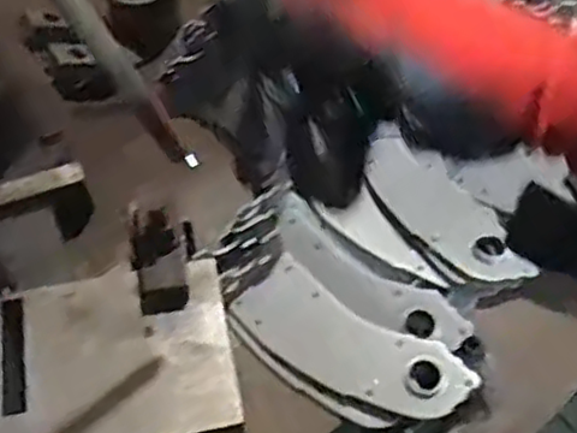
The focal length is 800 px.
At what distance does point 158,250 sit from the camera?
50.9cm

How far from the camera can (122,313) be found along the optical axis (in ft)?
1.675

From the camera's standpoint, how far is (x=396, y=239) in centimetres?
60.2

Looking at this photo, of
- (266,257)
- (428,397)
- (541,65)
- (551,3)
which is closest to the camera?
(541,65)

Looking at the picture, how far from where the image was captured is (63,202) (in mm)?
611

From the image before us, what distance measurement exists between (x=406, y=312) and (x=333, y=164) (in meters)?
0.281

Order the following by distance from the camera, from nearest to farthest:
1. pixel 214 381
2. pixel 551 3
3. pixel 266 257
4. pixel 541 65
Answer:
pixel 541 65
pixel 214 381
pixel 266 257
pixel 551 3

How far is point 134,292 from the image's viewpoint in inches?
20.50

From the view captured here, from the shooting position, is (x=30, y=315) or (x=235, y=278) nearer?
(x=30, y=315)

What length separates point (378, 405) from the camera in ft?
1.777

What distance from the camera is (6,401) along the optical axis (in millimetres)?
478

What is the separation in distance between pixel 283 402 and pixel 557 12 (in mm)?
493

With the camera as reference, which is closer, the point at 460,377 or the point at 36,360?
the point at 36,360

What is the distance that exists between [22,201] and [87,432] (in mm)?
214

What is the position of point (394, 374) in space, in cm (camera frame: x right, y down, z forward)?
(7.2, 10.7, 54.8)

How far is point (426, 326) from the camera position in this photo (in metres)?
0.573

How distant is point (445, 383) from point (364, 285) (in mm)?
97

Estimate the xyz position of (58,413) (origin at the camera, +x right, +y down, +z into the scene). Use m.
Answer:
(-0.138, 0.118, 0.473)

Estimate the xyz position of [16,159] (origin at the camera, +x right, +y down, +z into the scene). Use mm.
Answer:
(-223, -47, 648)

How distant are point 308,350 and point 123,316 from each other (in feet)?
0.450

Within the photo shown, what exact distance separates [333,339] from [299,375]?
3.5cm

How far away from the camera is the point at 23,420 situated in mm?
469
